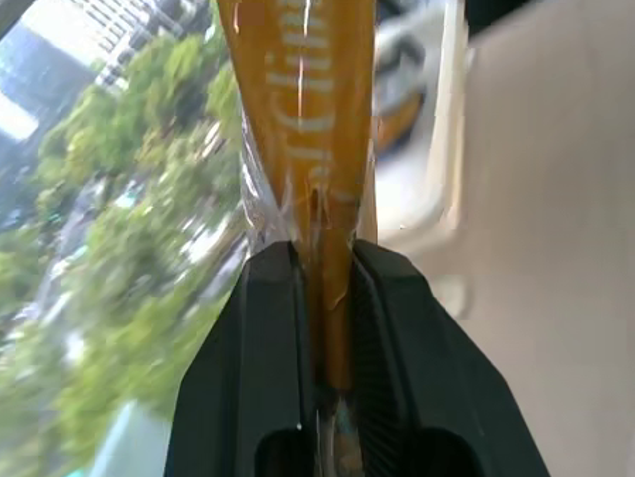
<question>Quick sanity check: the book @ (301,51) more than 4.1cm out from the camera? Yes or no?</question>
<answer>Yes</answer>
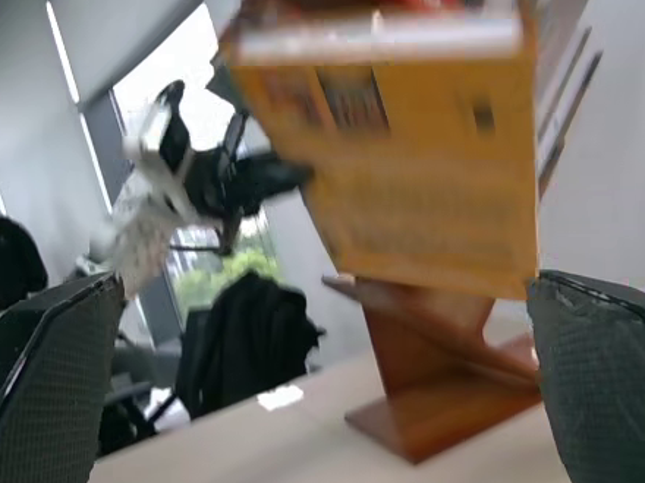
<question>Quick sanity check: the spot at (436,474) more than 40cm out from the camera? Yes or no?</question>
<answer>Yes</answer>
